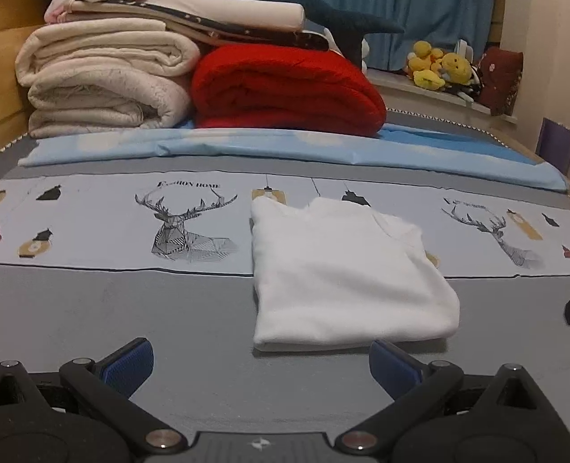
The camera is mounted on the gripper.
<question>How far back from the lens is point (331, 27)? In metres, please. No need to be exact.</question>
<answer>0.97 metres</answer>
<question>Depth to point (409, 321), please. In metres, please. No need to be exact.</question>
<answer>0.34 metres</answer>
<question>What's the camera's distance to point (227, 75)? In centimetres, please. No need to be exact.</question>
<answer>83 centimetres</answer>
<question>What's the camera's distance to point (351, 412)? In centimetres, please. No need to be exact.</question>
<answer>28 centimetres</answer>
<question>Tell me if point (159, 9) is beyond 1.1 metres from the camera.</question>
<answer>nope</answer>
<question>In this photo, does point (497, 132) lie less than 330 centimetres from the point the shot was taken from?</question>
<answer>yep</answer>
